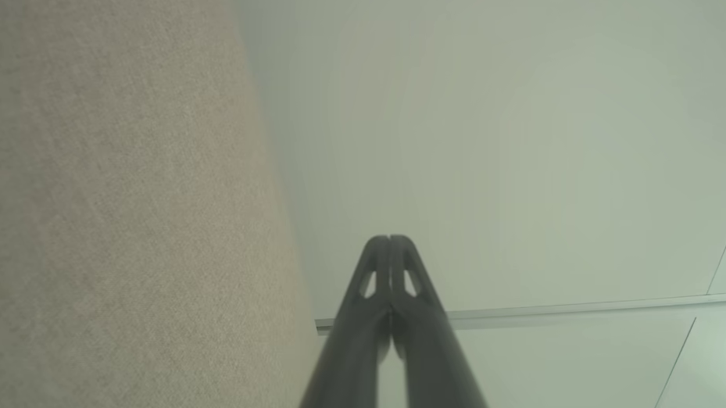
Q: Which is closest to the camera between pixel x=193, y=347 and pixel x=620, y=398?
A: pixel x=193, y=347
Q: Figure out whether pixel x=286, y=391 or pixel x=275, y=137 is nearer the camera.
A: pixel x=286, y=391
Q: Estimate depth: pixel x=14, y=59. Give it in millimetres.
A: 147
Q: Looking at this photo, would you say pixel x=202, y=19 is nearer to the camera than pixel x=121, y=295?
A: no
